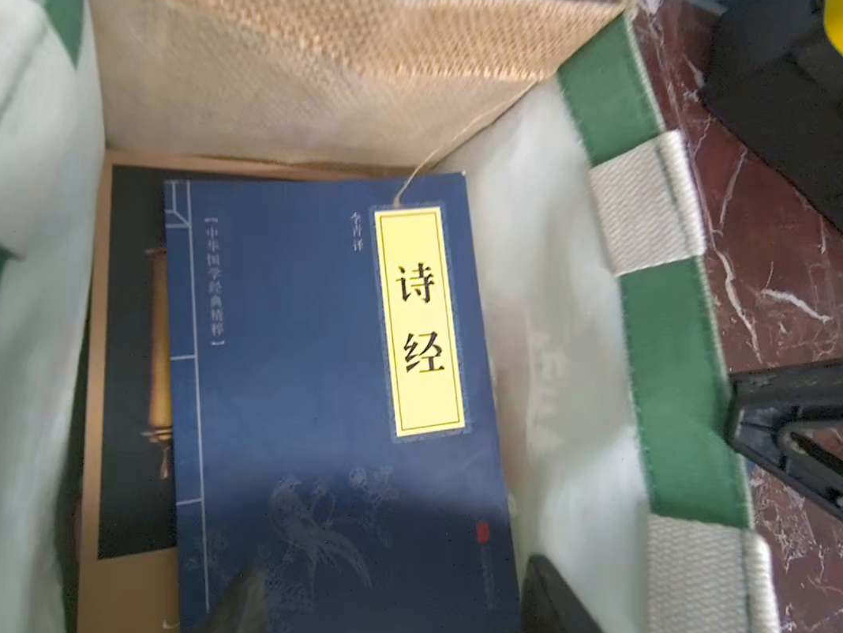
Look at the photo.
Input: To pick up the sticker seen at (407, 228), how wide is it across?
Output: Around 31 millimetres.
